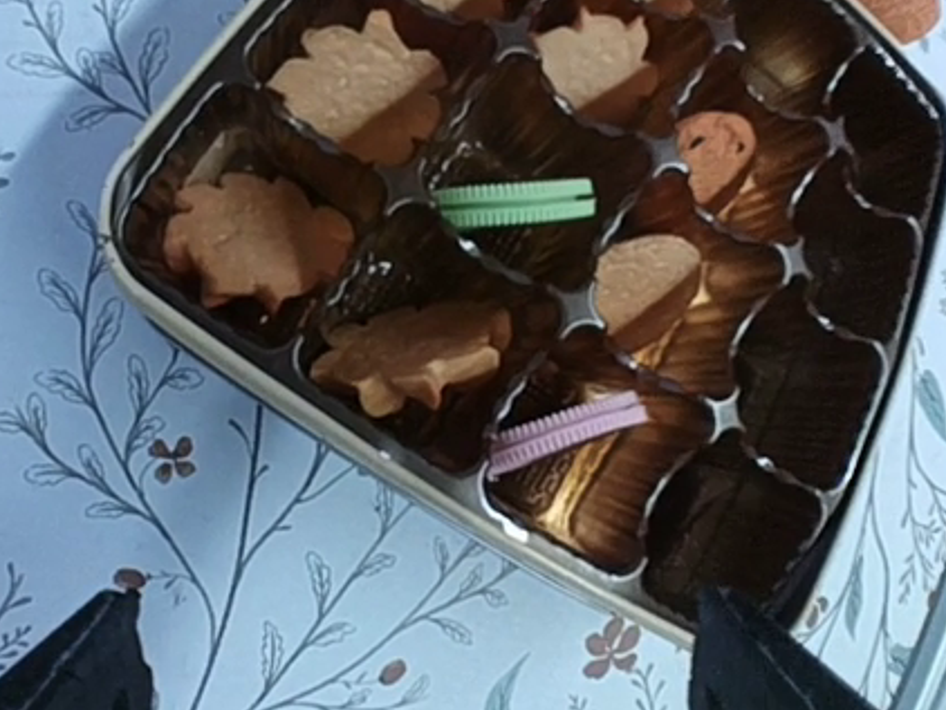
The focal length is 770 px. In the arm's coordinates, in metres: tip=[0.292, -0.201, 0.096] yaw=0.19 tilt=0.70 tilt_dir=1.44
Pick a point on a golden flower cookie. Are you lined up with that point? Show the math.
Golden flower cookie: pixel (362, 88)
Going straight down, the gripper lands at: (325, 533)
Gap right in the image ≈ 0.001 m
Gap up in the image ≈ 0.103 m
Image right, in the arm's axes = (cos(yaw), sin(yaw)) = (cos(0.19), sin(0.19)) = (0.982, 0.189)
Image up, in the arm's axes = (-sin(yaw), cos(yaw)) = (-0.189, 0.982)
Move = gap right × image right + gap up × image up = 0.001 × (0.982, 0.189) + 0.103 × (-0.189, 0.982) = (-0.018, 0.101) m
New position = tip + move = (0.292, -0.201) + (-0.018, 0.101) = (0.274, -0.100) m
Distance to move = √((-0.018)² + 0.101²) = 0.103 m
Lined up (within 0.02 m)? 0.103 ≥ 0.02, so no
